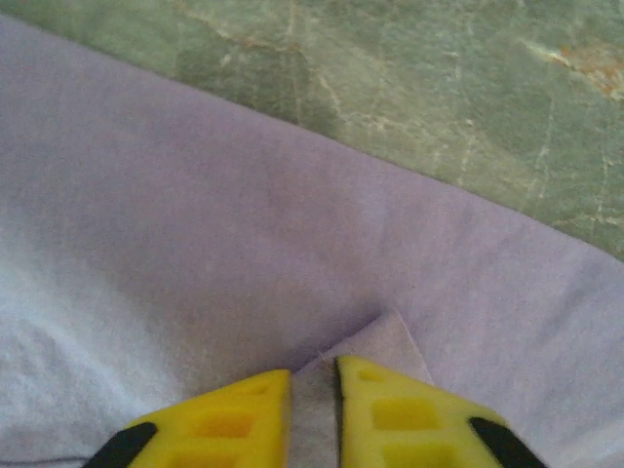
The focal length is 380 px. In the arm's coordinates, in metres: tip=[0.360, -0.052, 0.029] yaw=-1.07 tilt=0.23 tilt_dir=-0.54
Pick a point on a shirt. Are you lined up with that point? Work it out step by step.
Shirt: pixel (196, 244)
Where the gripper would land: (300, 337)
Error right in the picture ≈ -0.024 m
Error up in the picture ≈ 0.030 m
Picture right, in the arm's axes = (cos(yaw), sin(yaw)) = (cos(-1.07), sin(-1.07)) = (0.480, -0.877)
Picture up, in the arm's axes = (-sin(yaw), cos(yaw)) = (0.877, 0.480)
Move = error right × picture right + error up × picture up = -0.024 × (0.480, -0.877) + 0.030 × (0.877, 0.480) = (0.015, 0.035) m
Target = tip + move = (0.360, -0.052) + (0.015, 0.035) = (0.375, -0.017) m
Length of the move = √(0.015² + 0.035²) = 0.038 m
Lined up (within 0.02 m)? 0.038 ≥ 0.02, so no
